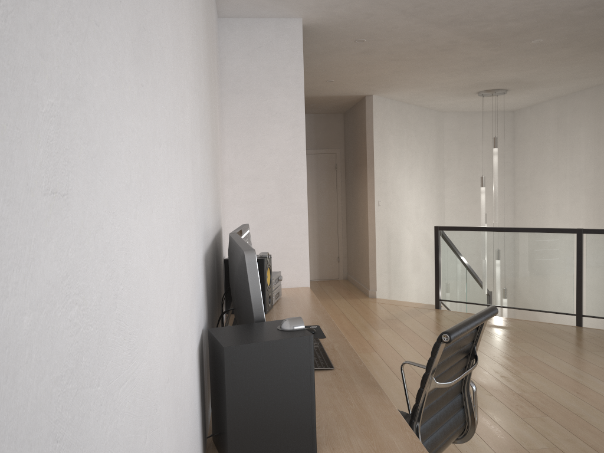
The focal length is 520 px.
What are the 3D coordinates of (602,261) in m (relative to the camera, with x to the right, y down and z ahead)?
(2.98, 0.34, 5.19)

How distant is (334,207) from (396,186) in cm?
140

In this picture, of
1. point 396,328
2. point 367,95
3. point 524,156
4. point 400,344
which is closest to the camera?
point 400,344

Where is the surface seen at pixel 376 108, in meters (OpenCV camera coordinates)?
(0.98, -1.56, 6.93)

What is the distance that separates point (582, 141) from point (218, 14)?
18.2ft

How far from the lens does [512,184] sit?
8834 mm

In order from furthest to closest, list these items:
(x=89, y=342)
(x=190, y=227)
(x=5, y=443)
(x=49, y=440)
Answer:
(x=190, y=227)
(x=89, y=342)
(x=49, y=440)
(x=5, y=443)

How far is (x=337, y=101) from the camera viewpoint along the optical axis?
7310 mm

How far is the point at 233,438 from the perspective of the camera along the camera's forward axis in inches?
51.7

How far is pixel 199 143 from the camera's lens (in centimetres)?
161

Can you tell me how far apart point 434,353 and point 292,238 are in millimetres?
2232

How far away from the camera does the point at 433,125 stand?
834 cm

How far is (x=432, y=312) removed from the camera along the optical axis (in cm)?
614

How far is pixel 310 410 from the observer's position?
1.39m

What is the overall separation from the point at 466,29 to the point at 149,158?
4.02 m

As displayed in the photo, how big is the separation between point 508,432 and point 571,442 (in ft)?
1.09

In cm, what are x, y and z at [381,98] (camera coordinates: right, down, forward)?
(107, -172, 704)

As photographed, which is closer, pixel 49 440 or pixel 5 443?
pixel 5 443

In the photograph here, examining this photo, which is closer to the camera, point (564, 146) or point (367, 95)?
point (367, 95)

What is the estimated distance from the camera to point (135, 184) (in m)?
0.62

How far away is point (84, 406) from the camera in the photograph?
0.40 meters

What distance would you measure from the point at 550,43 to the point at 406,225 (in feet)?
11.4

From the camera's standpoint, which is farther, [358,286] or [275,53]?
[358,286]
